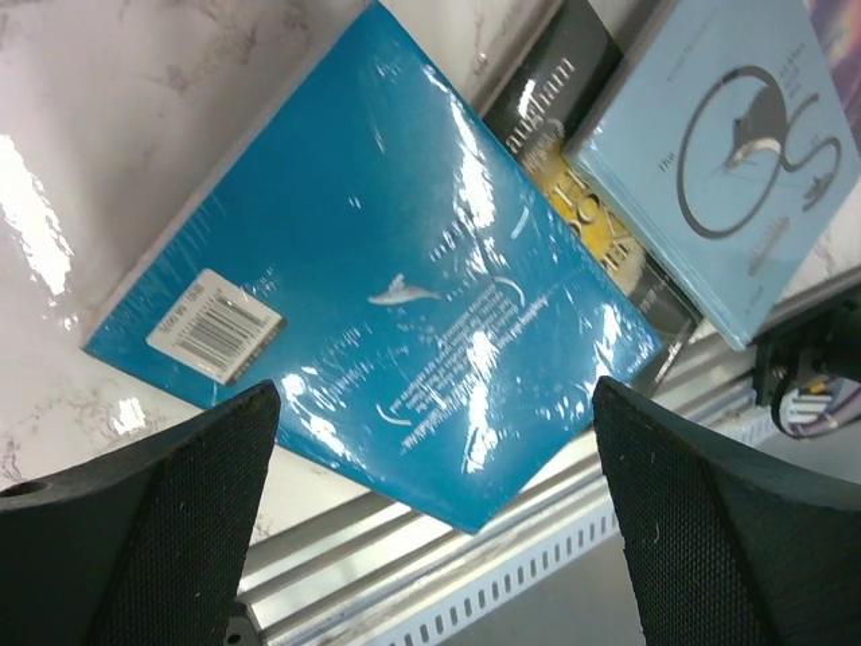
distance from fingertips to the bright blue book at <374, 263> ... 2.7 in
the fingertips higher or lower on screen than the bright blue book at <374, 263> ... lower
